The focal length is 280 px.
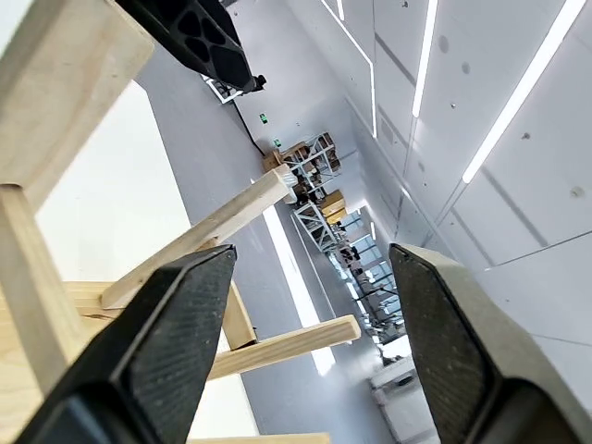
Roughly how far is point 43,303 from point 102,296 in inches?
6.00

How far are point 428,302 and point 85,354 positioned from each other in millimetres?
79

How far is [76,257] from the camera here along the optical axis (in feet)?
0.975

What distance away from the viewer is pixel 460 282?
6.6 cm

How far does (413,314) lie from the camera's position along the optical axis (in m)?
0.079

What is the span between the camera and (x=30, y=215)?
0.148m

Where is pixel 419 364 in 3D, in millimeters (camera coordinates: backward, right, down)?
(-77, 30, 35)

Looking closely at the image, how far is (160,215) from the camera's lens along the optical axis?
480 millimetres

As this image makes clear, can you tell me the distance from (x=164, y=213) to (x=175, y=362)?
483 millimetres

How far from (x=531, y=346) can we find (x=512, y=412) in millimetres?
13

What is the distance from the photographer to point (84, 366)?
5.7cm

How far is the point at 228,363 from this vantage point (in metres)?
0.233

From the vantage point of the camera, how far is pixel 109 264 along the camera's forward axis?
1.088ft

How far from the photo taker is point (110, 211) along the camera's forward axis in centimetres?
37.9

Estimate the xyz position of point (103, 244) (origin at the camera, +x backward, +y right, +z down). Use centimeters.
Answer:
(-33.8, -24.7, 1.1)

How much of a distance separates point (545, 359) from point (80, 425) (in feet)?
0.293

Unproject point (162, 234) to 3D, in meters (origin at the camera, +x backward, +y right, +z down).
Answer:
(-0.455, -0.237, -0.002)
